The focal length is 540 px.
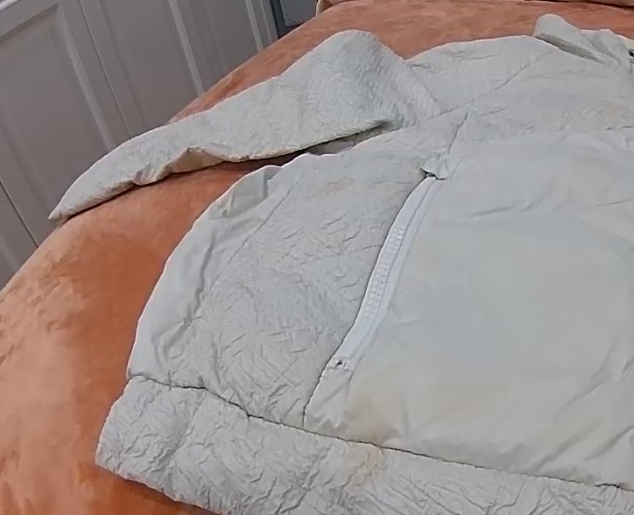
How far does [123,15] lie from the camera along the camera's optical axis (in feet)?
4.297

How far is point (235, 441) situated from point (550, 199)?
21.7cm

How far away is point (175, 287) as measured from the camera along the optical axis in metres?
0.324

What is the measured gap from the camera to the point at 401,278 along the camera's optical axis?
262mm

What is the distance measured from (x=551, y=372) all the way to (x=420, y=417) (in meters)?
0.058

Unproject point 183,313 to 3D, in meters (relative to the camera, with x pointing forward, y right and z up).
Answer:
(0.305, -0.077, -0.029)

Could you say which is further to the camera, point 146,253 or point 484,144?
point 146,253

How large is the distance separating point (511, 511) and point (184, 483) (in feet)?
0.494

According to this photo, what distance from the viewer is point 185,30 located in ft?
5.064

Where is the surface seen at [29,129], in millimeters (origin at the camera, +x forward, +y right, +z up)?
(1127, -691, 328)

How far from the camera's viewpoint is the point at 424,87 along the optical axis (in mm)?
505

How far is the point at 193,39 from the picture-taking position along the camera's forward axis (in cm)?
158.7

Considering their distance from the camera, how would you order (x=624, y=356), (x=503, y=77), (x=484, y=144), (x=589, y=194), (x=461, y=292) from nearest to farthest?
(x=624, y=356) → (x=461, y=292) → (x=589, y=194) → (x=484, y=144) → (x=503, y=77)

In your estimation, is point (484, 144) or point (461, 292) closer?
point (461, 292)

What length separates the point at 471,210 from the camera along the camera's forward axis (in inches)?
11.54

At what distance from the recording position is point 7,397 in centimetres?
35.6

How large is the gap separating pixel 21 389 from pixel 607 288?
0.393 meters

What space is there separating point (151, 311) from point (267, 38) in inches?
72.52

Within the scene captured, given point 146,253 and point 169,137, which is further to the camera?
point 169,137

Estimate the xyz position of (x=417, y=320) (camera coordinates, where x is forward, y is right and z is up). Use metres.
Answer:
(0.240, 0.045, -0.028)

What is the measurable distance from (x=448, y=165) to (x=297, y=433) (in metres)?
0.204

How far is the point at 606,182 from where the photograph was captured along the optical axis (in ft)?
0.996

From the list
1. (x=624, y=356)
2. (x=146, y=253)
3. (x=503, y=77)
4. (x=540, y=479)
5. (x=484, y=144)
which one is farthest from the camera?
(x=503, y=77)
